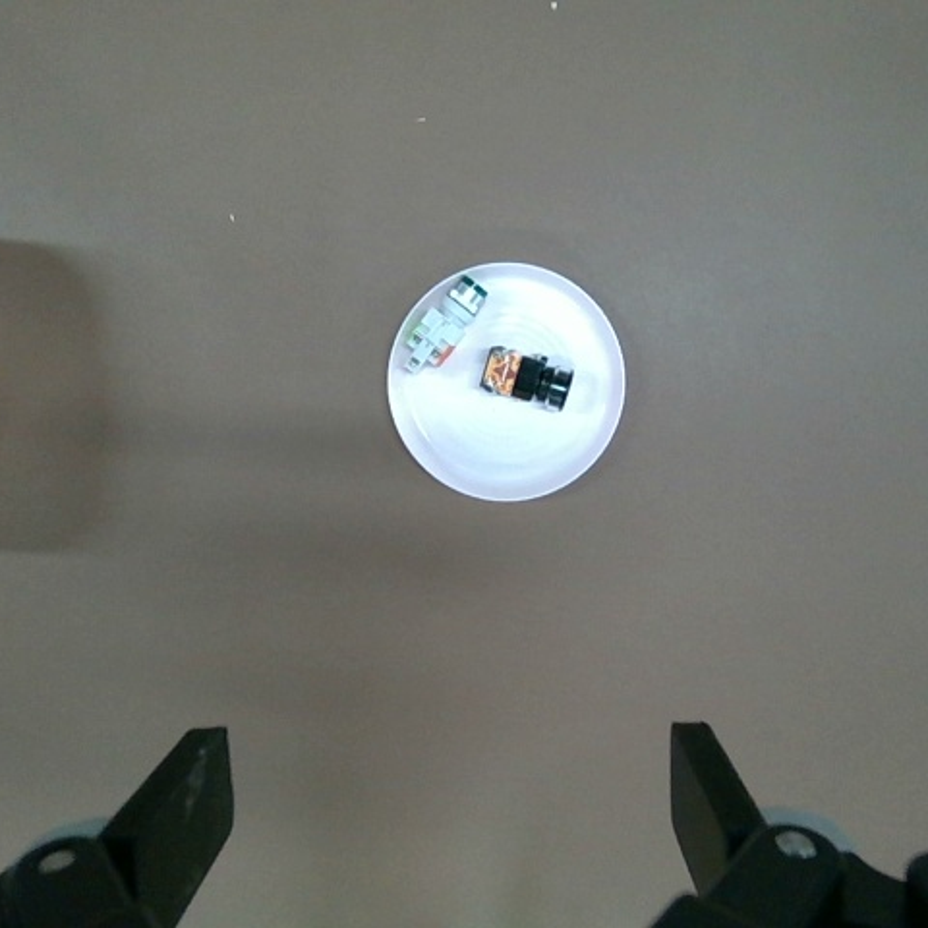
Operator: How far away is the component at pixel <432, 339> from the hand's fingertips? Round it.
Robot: About 0.43 m from the component at pixel <432, 339>.
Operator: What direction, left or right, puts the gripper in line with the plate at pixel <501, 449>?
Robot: I'm going with right.
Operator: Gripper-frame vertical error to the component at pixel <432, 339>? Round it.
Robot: Go 0.11 m up.
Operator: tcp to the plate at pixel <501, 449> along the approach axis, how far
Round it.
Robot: 0.45 m ahead.
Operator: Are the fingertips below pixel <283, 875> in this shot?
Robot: No.
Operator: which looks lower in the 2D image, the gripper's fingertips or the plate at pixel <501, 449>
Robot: In the 2D image, the gripper's fingertips appear lower than the plate at pixel <501, 449>.
